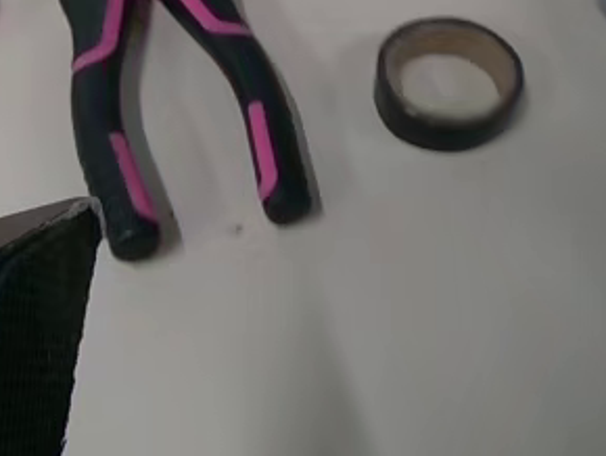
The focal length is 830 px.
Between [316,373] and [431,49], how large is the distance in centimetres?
10.5

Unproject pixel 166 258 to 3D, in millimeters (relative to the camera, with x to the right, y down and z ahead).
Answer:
(-34, 7, 204)

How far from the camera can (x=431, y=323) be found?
0.20 meters

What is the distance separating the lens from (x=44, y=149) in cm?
21.8

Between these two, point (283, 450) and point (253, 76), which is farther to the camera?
point (253, 76)

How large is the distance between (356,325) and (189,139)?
0.224 ft

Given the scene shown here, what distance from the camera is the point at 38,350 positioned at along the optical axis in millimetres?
82

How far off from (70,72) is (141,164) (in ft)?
0.13

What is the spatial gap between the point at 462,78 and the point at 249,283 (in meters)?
0.09

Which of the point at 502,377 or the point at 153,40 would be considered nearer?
the point at 502,377

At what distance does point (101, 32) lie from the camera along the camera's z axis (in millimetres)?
222

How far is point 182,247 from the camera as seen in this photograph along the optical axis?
20.5 centimetres

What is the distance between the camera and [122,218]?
0.20 m

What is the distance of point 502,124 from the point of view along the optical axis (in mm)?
225

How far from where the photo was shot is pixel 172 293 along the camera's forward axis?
0.20m

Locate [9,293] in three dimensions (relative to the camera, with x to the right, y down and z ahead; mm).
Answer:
(-27, 6, 74)

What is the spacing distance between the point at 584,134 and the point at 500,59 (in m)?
0.03

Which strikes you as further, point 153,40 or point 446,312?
point 153,40

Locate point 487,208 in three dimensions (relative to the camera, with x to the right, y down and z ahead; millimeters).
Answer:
(48, -6, 214)

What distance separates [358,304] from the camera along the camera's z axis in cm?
20.0
